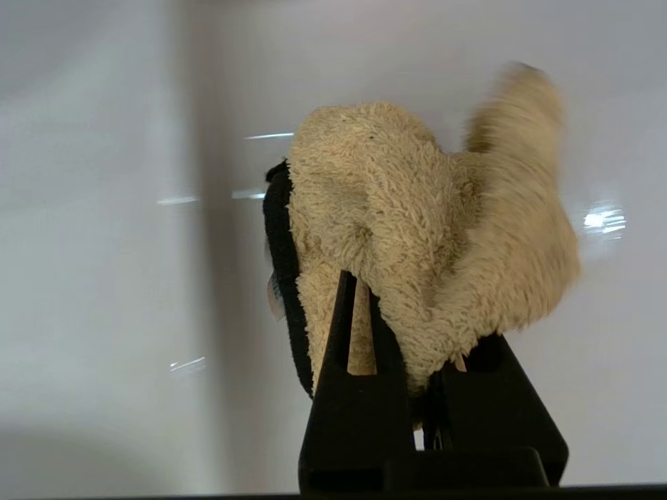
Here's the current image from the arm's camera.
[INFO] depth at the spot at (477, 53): 0.246m
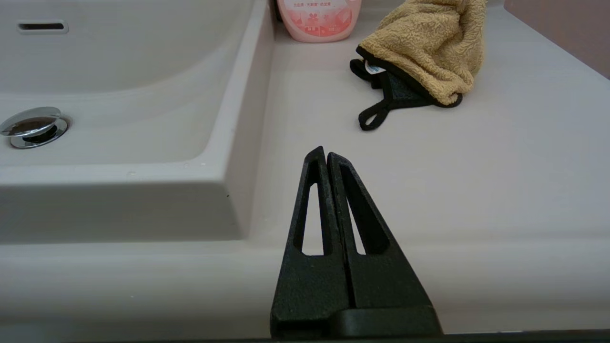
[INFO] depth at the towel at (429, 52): 0.301m
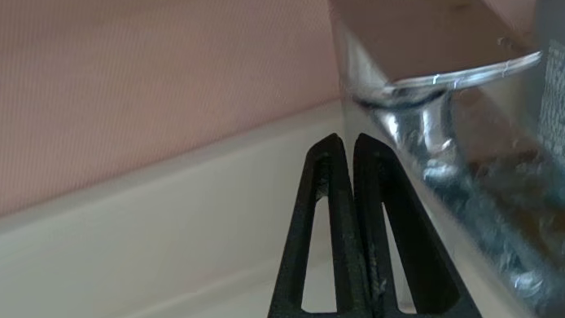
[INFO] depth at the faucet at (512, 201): 0.137m
